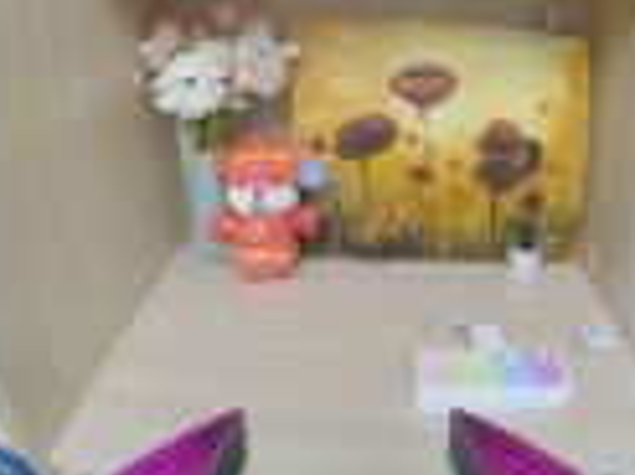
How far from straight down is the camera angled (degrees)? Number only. 62
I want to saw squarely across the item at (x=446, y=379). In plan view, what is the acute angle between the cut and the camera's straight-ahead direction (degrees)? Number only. 10
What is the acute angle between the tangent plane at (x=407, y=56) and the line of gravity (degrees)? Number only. 12
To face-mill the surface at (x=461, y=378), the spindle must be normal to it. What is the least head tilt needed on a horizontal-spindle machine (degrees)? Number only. 88
